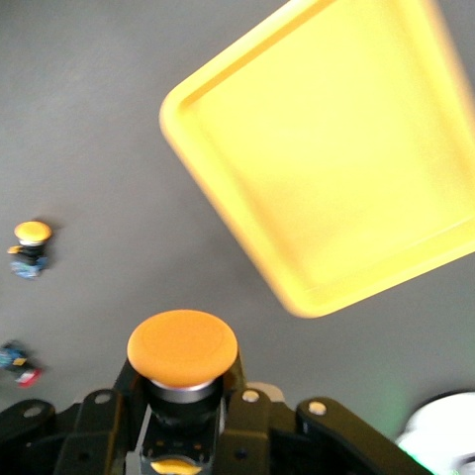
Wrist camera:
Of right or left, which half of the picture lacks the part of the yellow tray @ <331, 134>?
left
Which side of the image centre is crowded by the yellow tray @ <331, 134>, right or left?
right
